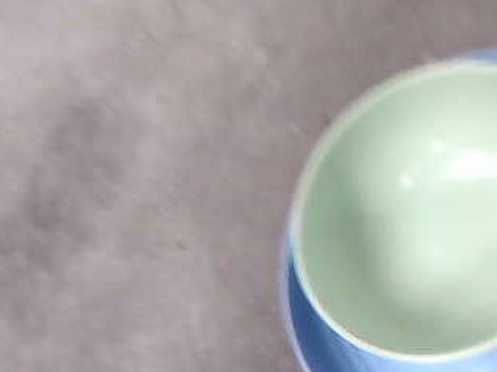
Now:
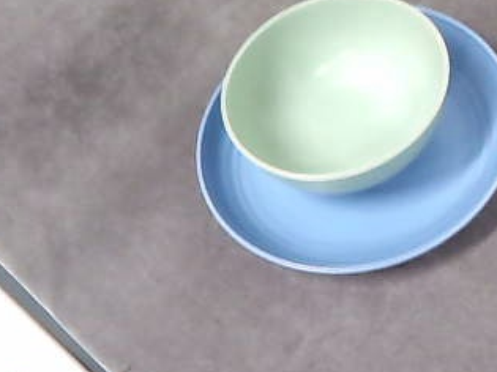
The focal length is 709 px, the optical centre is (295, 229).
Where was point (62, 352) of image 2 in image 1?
out of view
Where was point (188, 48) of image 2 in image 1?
[127, 146]
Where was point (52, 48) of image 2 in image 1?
[10, 192]
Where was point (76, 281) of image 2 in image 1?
out of view
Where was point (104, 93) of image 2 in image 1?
[64, 222]
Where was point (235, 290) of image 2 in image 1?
out of view
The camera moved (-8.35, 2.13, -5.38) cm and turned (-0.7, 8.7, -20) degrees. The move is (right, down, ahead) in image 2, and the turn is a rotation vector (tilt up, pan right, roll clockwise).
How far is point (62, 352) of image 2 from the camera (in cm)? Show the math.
Same point in image 1: out of view, so can't triangulate
Depth ≈ 44.5 cm
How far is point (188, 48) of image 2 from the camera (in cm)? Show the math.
Same point in image 1: (127, 146)
Lens distortion: small
With the camera's turn undone = (127, 146) rotated by (0.7, -8.7, 20) degrees = (53, 59)
Disparity in x = 53 - 188 = -135 px
Pixels from centre = 53 - 295 = -242 px
Depth = (focal length * move right - pixels from centre * move ahead) / disparity = (709 * (-8.35) - (-242) * (-5.38)) / (-135) = (-5920.15 - 1301.96) / (-135) = -7222.11 / (-135) = 53.5 cm
